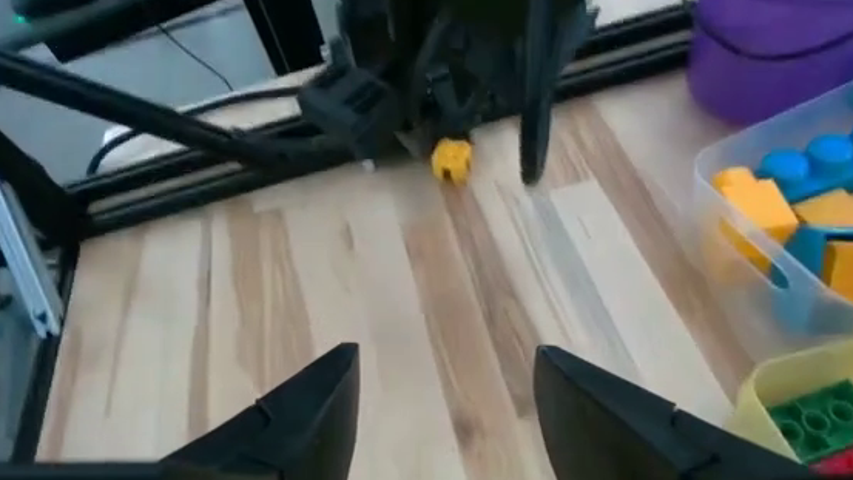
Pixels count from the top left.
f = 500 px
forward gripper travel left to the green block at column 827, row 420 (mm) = 138
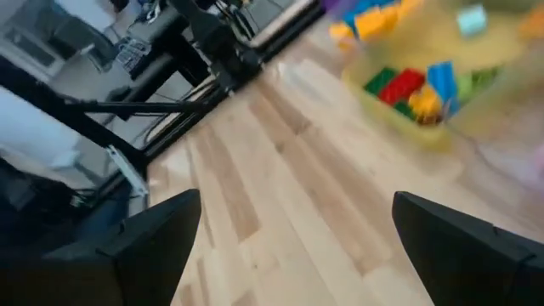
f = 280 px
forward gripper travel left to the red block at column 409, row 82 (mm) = 329
